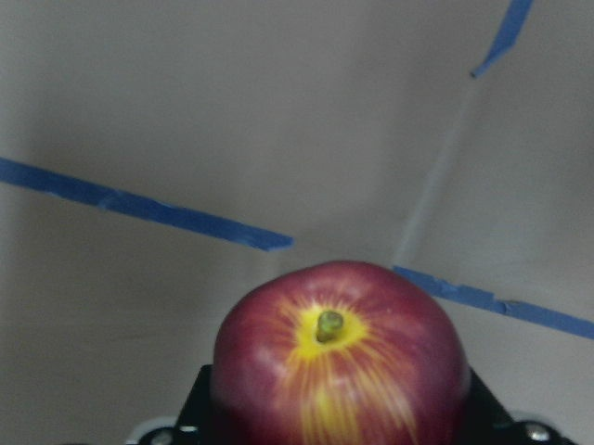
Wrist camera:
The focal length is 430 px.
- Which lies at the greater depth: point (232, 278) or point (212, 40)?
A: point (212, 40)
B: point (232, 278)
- B
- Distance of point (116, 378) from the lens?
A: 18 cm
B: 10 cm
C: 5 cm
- A
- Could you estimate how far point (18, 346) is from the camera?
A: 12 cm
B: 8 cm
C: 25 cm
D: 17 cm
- D
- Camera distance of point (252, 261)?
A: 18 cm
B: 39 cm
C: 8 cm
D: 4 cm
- A
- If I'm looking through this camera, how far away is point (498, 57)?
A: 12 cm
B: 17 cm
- B
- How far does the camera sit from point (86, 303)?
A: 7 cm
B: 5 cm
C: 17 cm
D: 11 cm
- C
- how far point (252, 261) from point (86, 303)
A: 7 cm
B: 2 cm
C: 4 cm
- A
